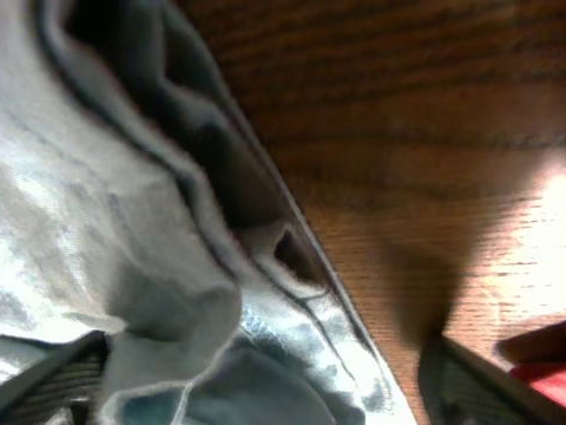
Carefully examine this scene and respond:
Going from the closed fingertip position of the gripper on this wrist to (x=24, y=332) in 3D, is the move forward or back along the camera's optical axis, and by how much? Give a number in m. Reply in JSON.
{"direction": "forward", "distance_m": 0.027}

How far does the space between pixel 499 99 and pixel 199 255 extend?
5.6cm

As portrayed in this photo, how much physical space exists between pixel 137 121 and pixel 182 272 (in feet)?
0.103

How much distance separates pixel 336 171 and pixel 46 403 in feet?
0.218

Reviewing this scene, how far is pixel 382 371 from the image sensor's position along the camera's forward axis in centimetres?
10.4

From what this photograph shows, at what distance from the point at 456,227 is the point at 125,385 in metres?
0.075

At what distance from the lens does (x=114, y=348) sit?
3.51 inches

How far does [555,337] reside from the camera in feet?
0.282

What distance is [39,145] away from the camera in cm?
7.0

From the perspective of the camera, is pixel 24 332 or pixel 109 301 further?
pixel 24 332

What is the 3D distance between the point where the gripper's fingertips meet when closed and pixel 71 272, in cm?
5.3

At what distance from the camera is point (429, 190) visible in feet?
0.229

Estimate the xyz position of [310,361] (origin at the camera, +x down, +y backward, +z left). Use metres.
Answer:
(0.036, -0.094, -0.007)

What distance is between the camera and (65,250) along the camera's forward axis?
0.298 feet

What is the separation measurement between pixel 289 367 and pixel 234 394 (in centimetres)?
1.5

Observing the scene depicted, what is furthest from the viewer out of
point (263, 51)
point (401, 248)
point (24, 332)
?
point (24, 332)

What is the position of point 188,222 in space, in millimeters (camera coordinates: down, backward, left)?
(2, -70, 18)

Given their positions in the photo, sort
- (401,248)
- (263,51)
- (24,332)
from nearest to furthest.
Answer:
(263,51), (401,248), (24,332)

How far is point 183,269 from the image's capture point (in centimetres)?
7.7

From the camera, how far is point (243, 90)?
0.066 metres

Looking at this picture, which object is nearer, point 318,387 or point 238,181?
point 238,181

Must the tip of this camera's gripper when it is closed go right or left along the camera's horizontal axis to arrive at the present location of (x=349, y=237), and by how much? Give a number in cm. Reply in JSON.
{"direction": "right", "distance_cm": 1.9}

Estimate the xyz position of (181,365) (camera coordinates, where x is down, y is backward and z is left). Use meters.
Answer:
(0.033, -0.081, 0.022)

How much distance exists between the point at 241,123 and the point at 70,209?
0.044m

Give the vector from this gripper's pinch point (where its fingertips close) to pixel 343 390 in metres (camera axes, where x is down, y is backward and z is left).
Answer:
(0.012, -0.006, -0.020)

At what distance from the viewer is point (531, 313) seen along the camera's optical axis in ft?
0.274

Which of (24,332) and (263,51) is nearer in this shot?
(263,51)
